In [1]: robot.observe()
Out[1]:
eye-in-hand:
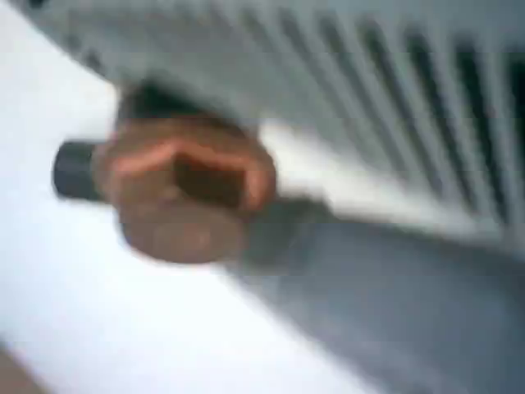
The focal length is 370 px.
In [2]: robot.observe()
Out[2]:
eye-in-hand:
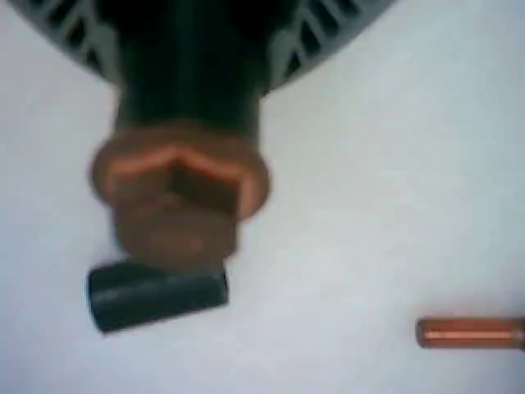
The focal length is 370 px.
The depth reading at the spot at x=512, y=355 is 168 mm.
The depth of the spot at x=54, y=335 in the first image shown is 176 mm.
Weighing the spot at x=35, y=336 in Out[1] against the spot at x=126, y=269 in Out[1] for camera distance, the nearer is the spot at x=35, y=336 in Out[1].
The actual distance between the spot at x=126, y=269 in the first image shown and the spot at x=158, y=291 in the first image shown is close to 22 mm.
